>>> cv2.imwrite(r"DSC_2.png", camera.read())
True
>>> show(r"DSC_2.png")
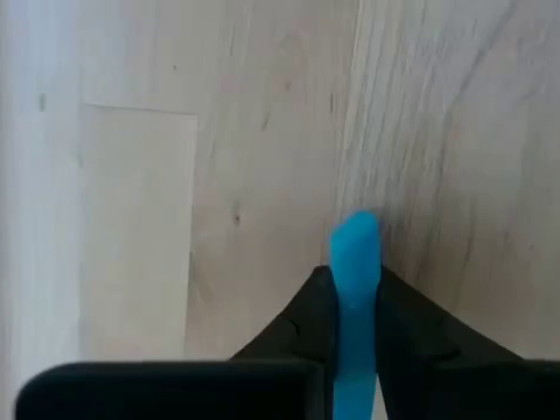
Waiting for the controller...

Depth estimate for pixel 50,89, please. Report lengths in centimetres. 10.6
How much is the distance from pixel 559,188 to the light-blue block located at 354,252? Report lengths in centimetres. 4.3
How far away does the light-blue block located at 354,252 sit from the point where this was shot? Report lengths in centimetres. 8.4
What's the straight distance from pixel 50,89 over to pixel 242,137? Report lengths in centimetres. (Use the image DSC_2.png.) 5.7
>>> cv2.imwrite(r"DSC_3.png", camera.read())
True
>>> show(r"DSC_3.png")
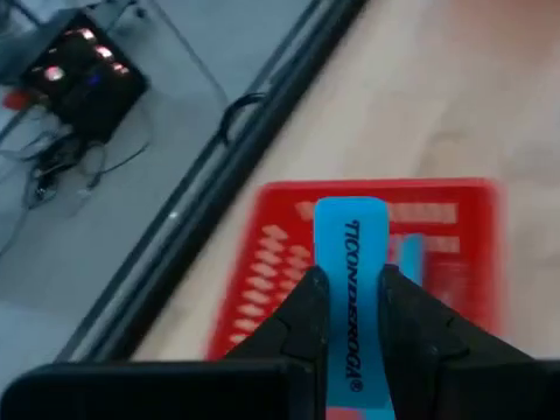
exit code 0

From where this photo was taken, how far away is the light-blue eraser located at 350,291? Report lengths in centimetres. 9.2
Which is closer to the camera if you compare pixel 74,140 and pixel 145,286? pixel 145,286
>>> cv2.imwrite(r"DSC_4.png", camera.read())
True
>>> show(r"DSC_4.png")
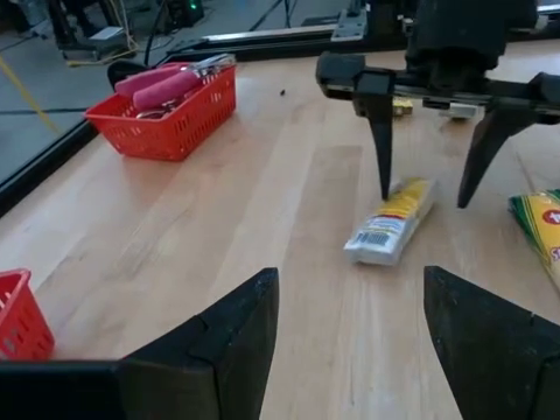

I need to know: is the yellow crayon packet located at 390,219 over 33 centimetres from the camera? No.
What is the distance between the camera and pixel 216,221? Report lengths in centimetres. 32.2
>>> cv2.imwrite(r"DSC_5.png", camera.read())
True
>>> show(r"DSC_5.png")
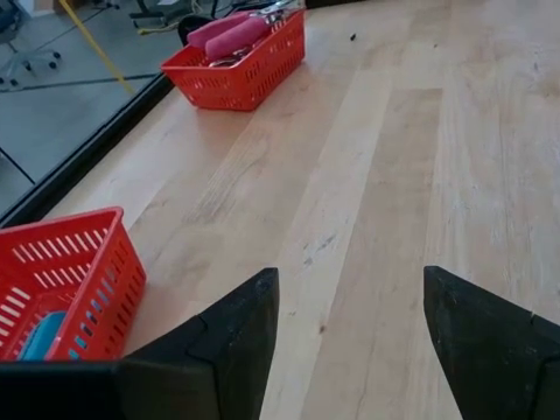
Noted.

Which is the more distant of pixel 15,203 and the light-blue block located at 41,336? pixel 15,203
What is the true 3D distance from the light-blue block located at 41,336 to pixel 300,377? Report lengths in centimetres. 15.6
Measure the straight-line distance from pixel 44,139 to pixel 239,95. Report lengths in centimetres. 285.3
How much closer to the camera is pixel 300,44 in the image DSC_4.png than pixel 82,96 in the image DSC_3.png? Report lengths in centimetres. 142.4
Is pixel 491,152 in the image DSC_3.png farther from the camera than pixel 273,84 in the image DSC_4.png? No.
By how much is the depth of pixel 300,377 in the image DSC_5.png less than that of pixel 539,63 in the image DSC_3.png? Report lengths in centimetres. 2.9
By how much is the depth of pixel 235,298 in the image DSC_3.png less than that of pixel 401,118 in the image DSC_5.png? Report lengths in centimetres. 14.3
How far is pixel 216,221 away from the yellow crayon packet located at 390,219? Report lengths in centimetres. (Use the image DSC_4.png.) 14.5
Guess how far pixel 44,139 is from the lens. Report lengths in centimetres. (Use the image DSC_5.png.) 274.0
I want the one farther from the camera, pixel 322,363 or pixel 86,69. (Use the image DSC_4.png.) pixel 86,69
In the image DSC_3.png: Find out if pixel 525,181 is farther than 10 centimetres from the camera Yes.
